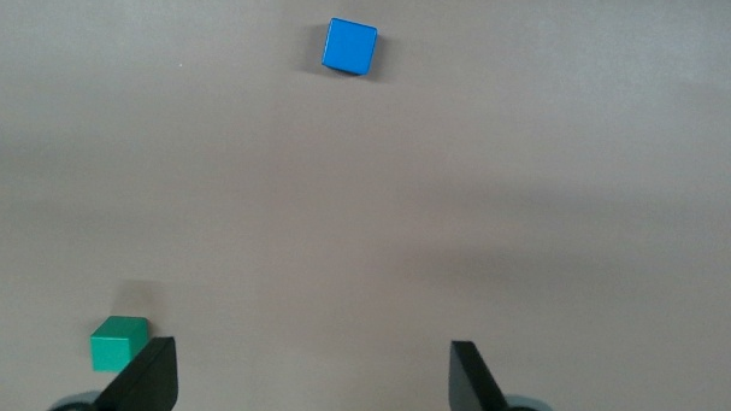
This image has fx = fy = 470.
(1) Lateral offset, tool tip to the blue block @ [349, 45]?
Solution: Estimate: 1.5 centimeters to the right.
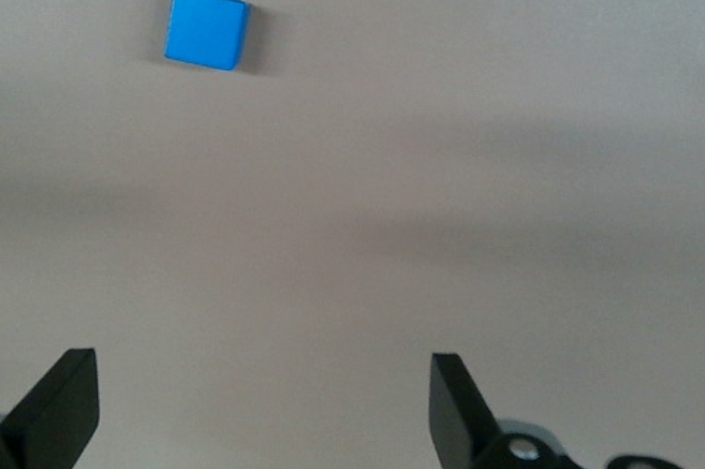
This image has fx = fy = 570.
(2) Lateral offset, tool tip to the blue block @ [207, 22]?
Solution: Estimate: 5.5 centimeters to the left.
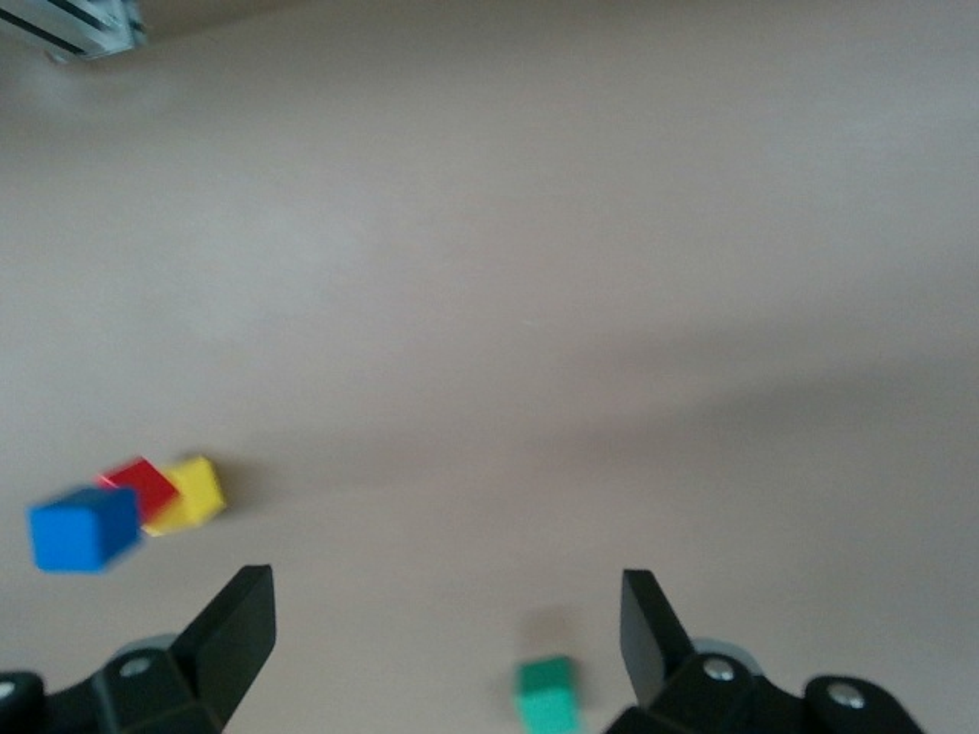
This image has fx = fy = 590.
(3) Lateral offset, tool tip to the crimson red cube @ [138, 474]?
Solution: Estimate: 28.6 centimeters to the left.
